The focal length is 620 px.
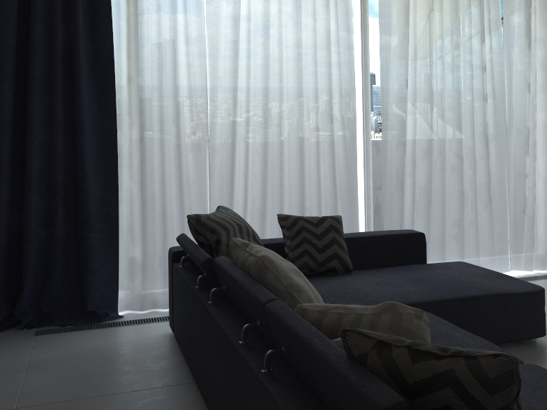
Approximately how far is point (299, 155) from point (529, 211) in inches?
80.2

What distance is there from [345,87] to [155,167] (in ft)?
4.88

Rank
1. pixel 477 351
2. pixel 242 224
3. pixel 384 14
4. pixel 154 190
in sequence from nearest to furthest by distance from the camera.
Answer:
pixel 477 351 < pixel 242 224 < pixel 154 190 < pixel 384 14

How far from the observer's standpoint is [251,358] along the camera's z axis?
1957 mm

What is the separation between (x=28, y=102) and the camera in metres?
3.77

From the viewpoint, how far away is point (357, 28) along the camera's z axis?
4.56m

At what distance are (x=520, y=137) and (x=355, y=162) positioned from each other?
57.3 inches

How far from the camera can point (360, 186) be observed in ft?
15.4

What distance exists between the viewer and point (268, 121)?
14.1 feet

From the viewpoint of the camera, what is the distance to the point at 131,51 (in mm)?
4036

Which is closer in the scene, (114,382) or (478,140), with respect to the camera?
(114,382)

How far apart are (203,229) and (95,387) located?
33.8 inches

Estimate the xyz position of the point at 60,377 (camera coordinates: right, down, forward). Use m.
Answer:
(-1.01, 0.81, 3.10)

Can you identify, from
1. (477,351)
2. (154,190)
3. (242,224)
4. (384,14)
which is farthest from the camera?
(384,14)

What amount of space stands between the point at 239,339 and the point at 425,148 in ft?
9.61

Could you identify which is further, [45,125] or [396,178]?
[396,178]

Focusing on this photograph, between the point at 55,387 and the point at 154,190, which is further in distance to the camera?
the point at 154,190

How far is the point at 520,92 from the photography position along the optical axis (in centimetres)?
485

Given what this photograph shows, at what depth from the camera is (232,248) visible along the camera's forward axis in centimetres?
261

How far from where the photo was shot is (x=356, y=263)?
3890mm

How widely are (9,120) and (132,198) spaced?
2.93ft

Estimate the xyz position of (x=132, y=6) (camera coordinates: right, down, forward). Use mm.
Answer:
(-934, -1306, 3990)

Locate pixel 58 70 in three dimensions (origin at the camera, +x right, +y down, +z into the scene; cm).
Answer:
(-133, -83, 382)
